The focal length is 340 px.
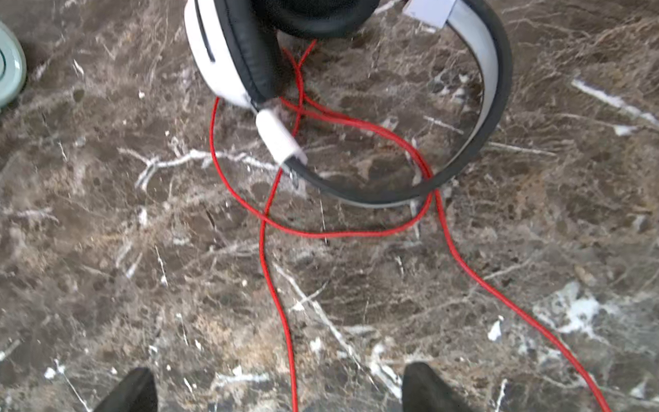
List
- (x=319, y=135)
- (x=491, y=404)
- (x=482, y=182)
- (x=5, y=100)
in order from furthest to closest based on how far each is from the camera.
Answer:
(x=5, y=100), (x=319, y=135), (x=482, y=182), (x=491, y=404)

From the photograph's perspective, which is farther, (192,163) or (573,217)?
(192,163)

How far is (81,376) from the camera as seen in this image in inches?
10.55

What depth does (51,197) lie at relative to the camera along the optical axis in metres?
0.313

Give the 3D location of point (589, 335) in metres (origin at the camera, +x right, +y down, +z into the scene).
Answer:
(0.147, 0.069, 0.225)

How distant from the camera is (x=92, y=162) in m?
0.314

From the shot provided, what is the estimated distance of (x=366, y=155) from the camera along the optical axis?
0.883ft

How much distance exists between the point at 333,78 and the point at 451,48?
0.092 m

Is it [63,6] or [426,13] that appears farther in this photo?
[63,6]

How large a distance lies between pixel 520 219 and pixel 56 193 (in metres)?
0.408

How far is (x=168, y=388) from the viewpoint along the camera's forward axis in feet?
0.838

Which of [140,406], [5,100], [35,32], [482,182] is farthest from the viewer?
[35,32]

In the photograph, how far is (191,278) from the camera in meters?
0.270

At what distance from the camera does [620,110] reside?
249 mm

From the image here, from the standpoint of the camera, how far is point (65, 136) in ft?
1.072

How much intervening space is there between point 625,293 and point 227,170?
27.4 cm

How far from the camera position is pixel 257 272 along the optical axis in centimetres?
26.4

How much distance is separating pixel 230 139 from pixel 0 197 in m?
0.276

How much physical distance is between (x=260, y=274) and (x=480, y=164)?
175 mm

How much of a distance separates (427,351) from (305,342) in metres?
0.080

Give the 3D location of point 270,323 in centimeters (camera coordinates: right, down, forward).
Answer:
(-4.5, 8.1, 25.4)

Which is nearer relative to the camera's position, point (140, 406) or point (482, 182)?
point (140, 406)

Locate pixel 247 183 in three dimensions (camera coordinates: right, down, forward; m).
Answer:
(-0.070, -0.018, 0.280)
